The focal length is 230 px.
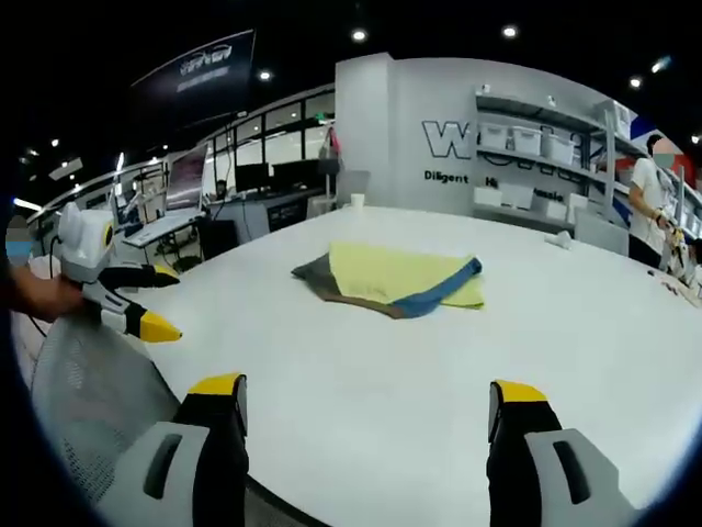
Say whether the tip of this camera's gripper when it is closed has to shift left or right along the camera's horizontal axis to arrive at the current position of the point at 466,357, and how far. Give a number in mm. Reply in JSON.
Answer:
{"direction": "right", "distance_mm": 115}

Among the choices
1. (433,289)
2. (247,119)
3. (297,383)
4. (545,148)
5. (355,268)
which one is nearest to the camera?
(297,383)

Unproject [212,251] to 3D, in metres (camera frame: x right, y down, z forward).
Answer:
(-1.838, -0.270, 2.358)

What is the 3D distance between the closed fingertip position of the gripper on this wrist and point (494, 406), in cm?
6.7

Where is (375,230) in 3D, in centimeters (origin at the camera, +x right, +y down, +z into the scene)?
(3.8, -15.3, 79.6)

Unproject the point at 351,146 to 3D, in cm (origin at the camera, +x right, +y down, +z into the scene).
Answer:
(-16.1, -154.8, 251.3)

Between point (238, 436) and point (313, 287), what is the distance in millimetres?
370

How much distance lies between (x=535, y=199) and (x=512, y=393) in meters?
2.755

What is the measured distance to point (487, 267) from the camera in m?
0.501

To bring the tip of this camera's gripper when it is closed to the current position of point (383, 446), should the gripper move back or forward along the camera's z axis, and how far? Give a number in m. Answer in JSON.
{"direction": "forward", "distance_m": 0.034}

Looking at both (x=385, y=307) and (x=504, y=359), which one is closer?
(x=504, y=359)

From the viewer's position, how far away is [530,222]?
6.751ft

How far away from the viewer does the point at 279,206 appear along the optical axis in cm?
222.5

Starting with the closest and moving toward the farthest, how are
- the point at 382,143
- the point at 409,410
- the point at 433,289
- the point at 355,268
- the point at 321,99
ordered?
the point at 409,410 → the point at 433,289 → the point at 355,268 → the point at 382,143 → the point at 321,99

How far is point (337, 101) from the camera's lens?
2.321 m

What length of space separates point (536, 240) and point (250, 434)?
101.7 cm

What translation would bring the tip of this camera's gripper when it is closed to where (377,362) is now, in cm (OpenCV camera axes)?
(0.4, 4.8, 13.0)

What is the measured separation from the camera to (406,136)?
242.5cm

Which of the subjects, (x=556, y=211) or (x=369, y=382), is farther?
(x=556, y=211)

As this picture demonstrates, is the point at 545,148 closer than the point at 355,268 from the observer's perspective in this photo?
No

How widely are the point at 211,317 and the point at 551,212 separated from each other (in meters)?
2.560

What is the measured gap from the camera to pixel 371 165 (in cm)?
253.7

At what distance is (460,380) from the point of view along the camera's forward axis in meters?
0.224

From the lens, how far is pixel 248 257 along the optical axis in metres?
0.580

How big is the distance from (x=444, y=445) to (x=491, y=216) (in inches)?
102.72

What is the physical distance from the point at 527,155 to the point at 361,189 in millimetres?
1699

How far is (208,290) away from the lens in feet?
1.362
